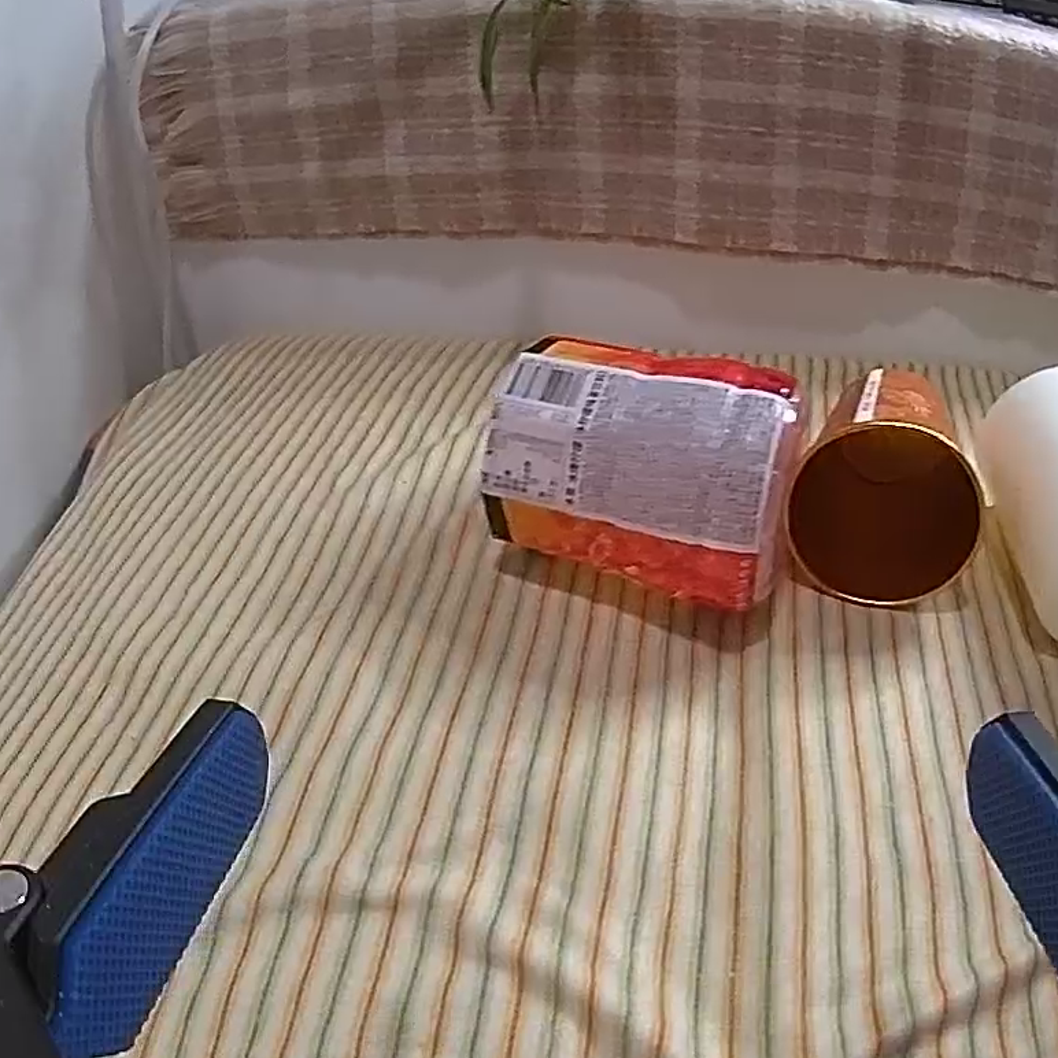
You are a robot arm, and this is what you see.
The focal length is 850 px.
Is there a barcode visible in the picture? Yes, a barcode is visible.
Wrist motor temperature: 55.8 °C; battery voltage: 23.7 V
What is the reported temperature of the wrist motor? 55.8 °C
The orange cup at pixel (888, 500) or the object at pixel (640, 470): which one is farther away from the camera? The orange cup.
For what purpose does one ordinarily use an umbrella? An umbrella is ordinarily used to shelter a person from rain or sun.
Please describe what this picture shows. A gripper with two blue-padded fingers faces a surface covered in striped cloth, on which lie a red and orange package, an orange-brown cup on its side and a partly visible white object, with a checked cloth behind them.
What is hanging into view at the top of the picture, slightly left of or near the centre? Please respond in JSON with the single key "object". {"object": "green plant leaves"}
is the object at pixel (640, 470) over 5cm wide
Return a boolean. True
